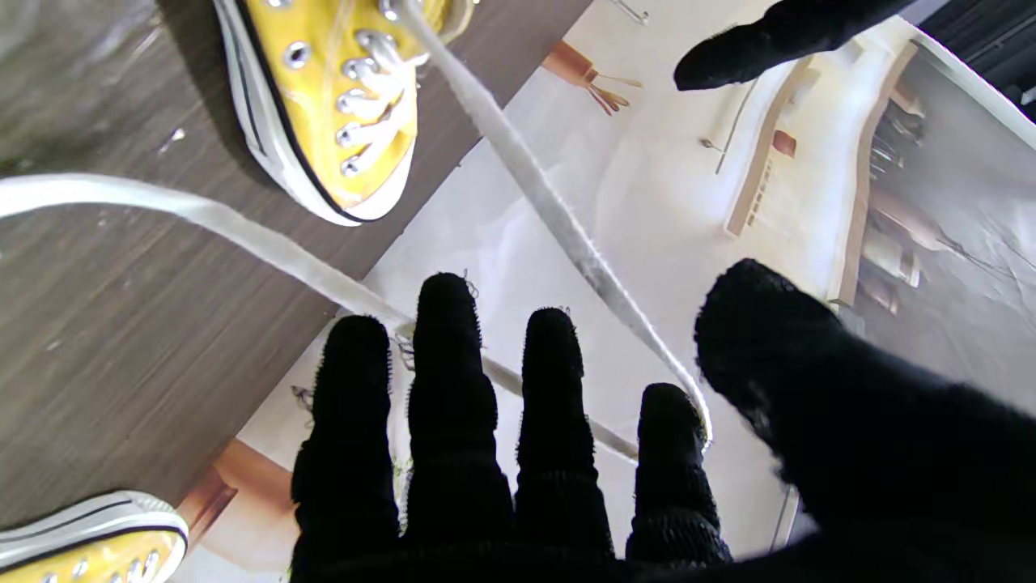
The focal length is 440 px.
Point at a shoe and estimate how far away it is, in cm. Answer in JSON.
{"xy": [325, 57], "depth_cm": 14.9}
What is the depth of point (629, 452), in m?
0.470
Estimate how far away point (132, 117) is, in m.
0.133
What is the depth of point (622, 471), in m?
0.460
